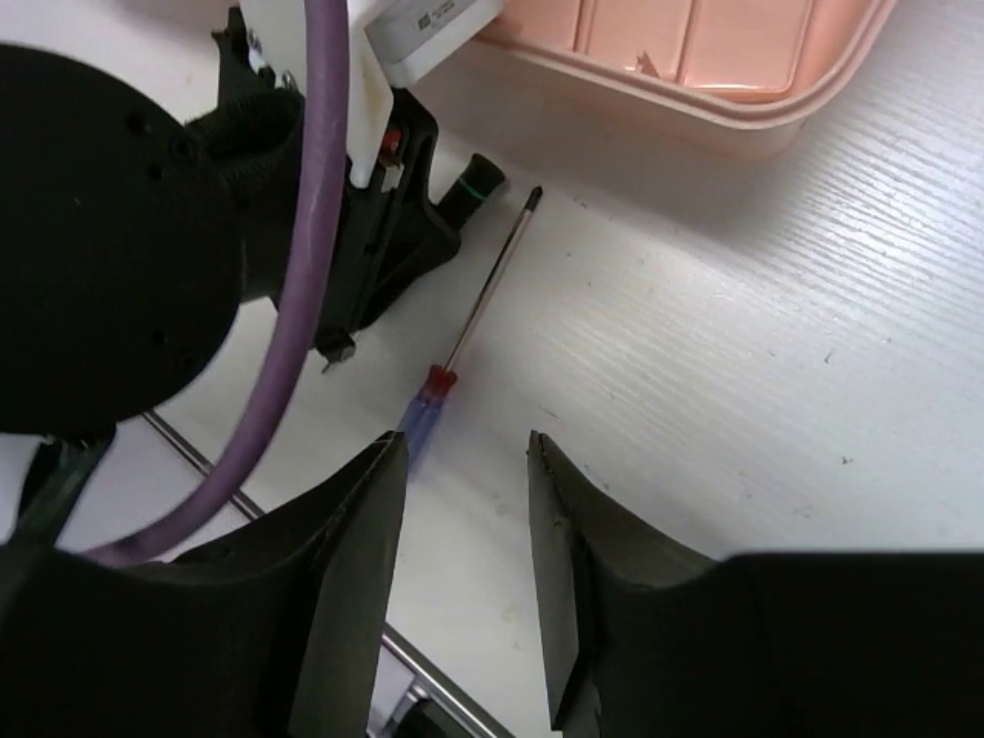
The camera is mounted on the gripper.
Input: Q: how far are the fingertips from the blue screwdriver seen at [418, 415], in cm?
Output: 16cm from the fingertips.
